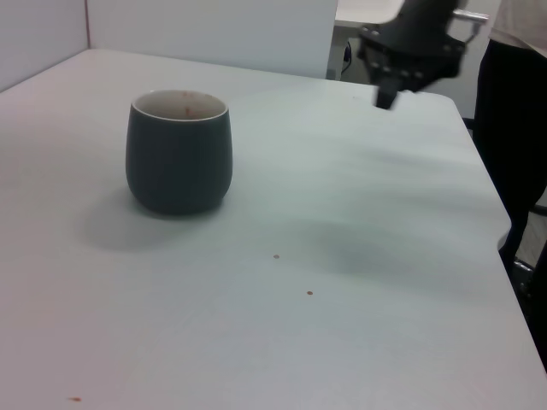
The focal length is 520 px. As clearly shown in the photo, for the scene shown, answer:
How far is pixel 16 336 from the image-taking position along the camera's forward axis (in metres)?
0.31

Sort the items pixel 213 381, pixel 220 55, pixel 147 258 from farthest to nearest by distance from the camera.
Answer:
1. pixel 220 55
2. pixel 147 258
3. pixel 213 381

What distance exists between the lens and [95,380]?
0.29 metres

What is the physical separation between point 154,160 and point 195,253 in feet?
0.26

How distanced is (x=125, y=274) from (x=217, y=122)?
13.8cm

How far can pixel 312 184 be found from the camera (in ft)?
1.68

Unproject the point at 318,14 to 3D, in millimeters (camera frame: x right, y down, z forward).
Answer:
(75, -286, 776)

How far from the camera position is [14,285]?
0.35 metres

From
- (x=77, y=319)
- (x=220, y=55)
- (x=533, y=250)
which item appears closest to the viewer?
(x=77, y=319)

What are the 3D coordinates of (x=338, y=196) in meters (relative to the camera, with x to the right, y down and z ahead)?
(0.068, -0.010, 0.494)

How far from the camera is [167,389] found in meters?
0.28

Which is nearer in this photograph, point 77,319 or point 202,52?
point 77,319

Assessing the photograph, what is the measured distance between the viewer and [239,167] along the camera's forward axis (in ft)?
1.73

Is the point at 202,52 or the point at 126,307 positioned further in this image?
the point at 202,52

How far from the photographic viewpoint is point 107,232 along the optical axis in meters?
0.41

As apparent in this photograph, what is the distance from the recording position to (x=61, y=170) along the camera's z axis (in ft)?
1.60

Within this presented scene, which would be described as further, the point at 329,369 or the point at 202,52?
the point at 202,52

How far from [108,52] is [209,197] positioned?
51.0 centimetres

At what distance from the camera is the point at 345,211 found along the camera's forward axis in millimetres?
470

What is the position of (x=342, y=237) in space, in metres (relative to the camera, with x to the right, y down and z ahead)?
(0.062, 0.025, 0.432)

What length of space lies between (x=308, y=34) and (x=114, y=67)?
29.3cm

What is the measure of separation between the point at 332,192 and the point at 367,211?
4.2cm

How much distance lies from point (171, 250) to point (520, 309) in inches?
10.04
